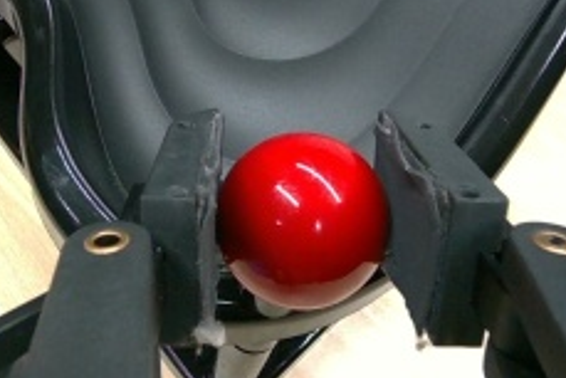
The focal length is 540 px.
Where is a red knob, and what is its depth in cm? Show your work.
Position in the image: (302, 218)
Edges: (304, 134), (304, 310)
Size in the image = 310 - 134 = 176 px
Actual size ~ 3.1 cm
Distance from the camera = focal length * actual size / size in the image = 540 * 3.1 / 176 = 9.5 cm
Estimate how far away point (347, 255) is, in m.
0.090
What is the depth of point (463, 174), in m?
0.081
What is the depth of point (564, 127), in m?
0.318
